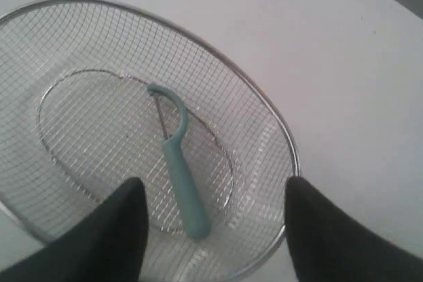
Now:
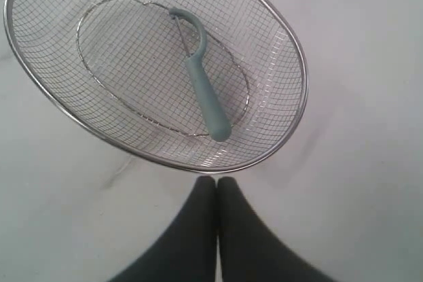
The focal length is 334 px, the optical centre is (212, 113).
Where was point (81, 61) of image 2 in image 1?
[41, 141]
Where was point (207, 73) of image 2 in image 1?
[186, 157]
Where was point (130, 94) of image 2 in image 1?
[93, 179]
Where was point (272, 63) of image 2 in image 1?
[260, 149]
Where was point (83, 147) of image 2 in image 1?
[31, 250]
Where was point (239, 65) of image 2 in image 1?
[222, 147]
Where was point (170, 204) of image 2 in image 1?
out of view
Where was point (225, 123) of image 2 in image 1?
[206, 222]
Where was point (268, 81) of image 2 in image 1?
[255, 169]
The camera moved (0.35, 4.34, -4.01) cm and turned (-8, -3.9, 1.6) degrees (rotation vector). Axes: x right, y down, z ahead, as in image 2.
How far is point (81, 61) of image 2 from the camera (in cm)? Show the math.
Same point in image 1: (41, 141)
Lens distortion: small
Without the rotation = (41, 141) rotated by (8, 3.9, -1.6) degrees = (69, 98)
Shift in y = 98 - 61 = 37 px
Pixels from centre = 98 - 113 = -15 px
Depth = (focal length * move down - pixels from centre * move ahead) / shift = (334 * 4.34 - (-15) * (-4.01)) / 37 = (1449.56 - 60.15) / 37 = 1389.41 / 37 = 37.6 cm
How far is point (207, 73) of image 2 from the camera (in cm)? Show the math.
Same point in image 1: (186, 157)
Lens distortion: small
Without the rotation = (186, 157) rotated by (8, 3.9, -1.6) degrees = (210, 110)
Shift in y = 110 - 73 = 37 px
Pixels from centre = 110 - 113 = -3 px
Depth = (focal length * move down - pixels from centre * move ahead) / shift = (334 * 4.34 - (-3) * (-4.01)) / 37 = (1449.56 - 12.03) / 37 = 1437.53 / 37 = 38.9 cm
